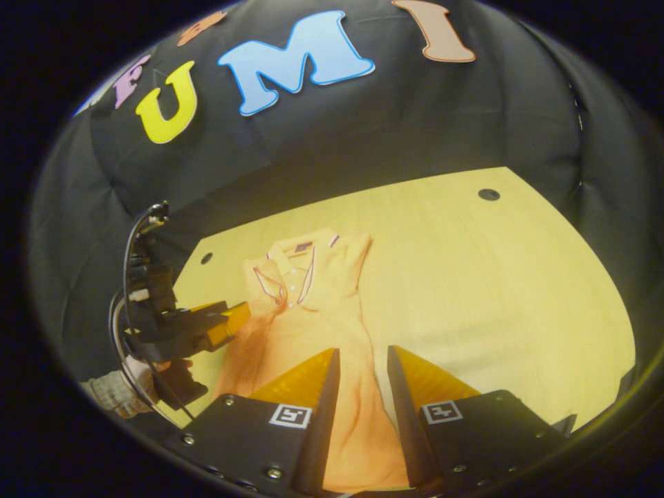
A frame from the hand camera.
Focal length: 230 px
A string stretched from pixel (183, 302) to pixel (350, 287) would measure 51 cm.
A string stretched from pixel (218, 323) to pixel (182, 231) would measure 77 cm.
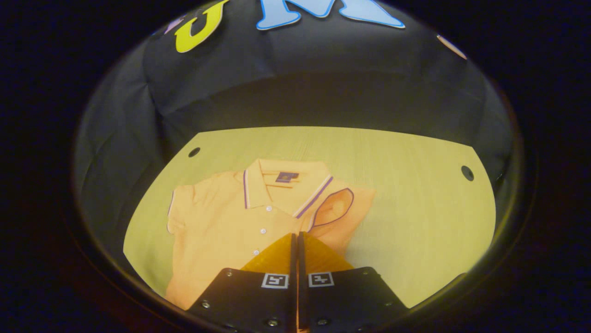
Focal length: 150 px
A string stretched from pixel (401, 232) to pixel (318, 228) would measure 13 cm.
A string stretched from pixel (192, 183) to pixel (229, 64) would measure 40 cm.
